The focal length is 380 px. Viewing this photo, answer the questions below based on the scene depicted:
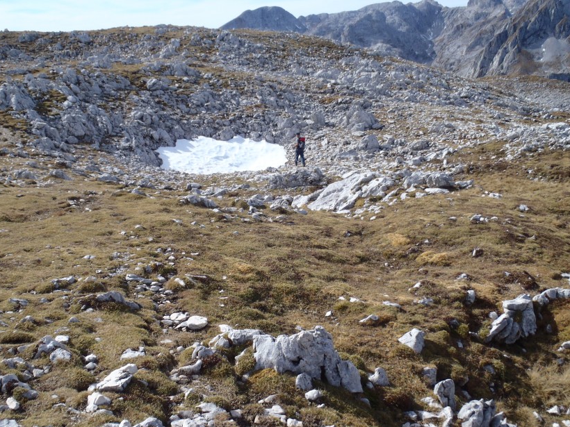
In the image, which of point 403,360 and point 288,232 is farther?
point 288,232

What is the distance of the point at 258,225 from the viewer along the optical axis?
28091mm

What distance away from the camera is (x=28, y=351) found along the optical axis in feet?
35.9

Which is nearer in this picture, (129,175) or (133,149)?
(129,175)

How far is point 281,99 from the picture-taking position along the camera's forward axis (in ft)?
260

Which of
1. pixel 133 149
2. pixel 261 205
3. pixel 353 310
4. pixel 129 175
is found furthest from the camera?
pixel 133 149

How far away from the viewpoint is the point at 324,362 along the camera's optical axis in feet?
38.9

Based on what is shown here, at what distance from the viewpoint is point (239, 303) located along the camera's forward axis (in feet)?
54.1

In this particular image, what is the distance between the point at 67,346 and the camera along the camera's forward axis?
11.5m

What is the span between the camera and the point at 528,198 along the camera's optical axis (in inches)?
1186

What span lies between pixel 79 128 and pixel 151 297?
1978 inches

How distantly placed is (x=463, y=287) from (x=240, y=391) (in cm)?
1223

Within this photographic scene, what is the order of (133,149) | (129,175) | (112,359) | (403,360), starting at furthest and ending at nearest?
(133,149) > (129,175) > (403,360) > (112,359)

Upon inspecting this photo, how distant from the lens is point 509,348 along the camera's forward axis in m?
15.1

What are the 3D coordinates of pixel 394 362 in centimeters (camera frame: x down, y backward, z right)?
(523, -1345, 383)

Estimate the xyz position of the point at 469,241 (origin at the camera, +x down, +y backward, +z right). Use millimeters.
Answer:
(1666, -23052, 10874)

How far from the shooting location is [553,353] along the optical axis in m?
14.8

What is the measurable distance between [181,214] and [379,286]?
52.3 feet

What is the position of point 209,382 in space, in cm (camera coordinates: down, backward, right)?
(495, -1095, -220)

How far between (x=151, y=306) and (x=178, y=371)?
4899 millimetres

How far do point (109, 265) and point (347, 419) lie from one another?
13711 millimetres

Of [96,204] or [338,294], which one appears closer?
[338,294]

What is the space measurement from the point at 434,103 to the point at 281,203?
49.8m
